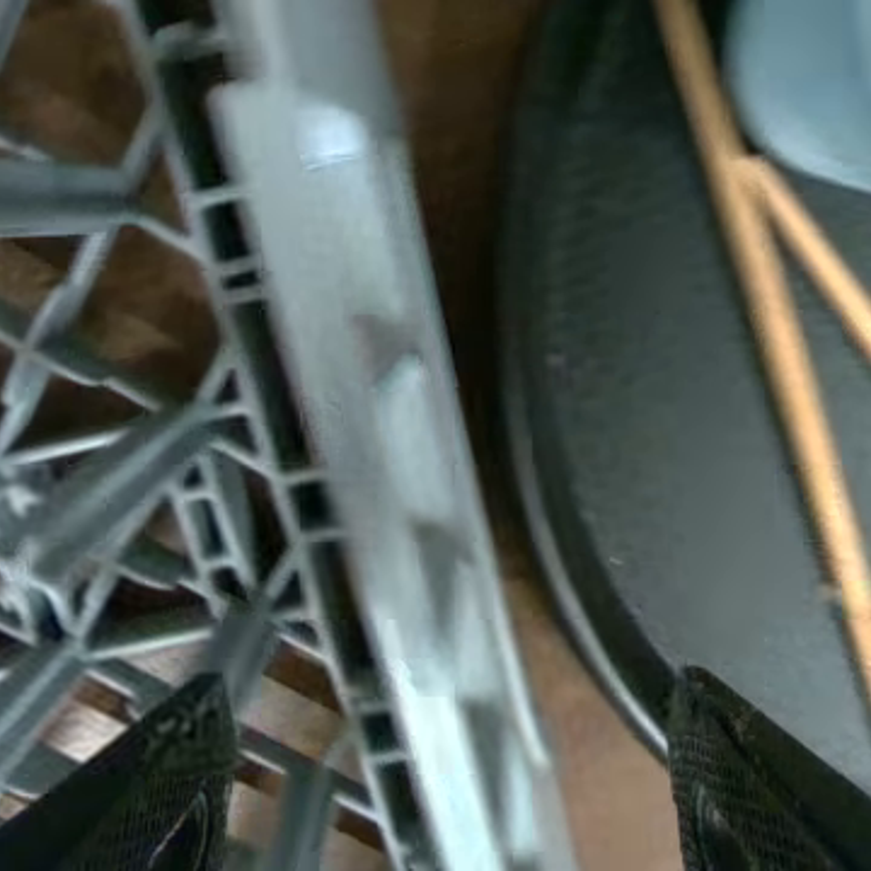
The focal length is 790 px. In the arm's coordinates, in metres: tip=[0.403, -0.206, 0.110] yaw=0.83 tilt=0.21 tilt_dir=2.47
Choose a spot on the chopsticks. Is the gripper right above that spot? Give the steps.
Chopsticks: at (818, 485)
Spot straight below the gripper: (462, 461)
Offset right in the image ~ 0.093 m
Offset up in the image ~ -0.006 m
Image right, in the arm's axes = (cos(yaw), sin(yaw)) = (cos(0.83), sin(0.83)) = (0.675, 0.738)
Image up, in the arm's axes = (-sin(yaw), cos(yaw)) = (-0.738, 0.675)
Move = offset right * image right + offset up * image up = 0.093 * (0.675, 0.738) + (-0.006) * (-0.738, 0.675) = (0.067, 0.065) m
Target = tip + move = (0.403, -0.206) + (0.067, 0.065) = (0.470, -0.141) m
Distance to move = sqrt(0.067**2 + 0.065**2) = 0.093 m
Lined up (within 0.02 m)? 0.093 >= 0.02, so no
